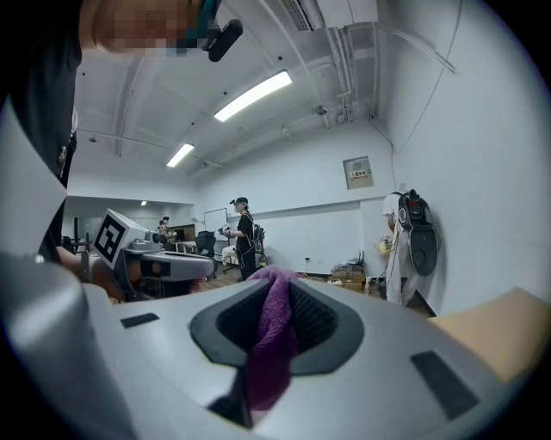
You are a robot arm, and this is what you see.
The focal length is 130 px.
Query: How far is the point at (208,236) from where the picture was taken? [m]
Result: 3.20
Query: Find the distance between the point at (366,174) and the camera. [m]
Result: 2.08
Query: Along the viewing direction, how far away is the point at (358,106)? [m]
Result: 1.75
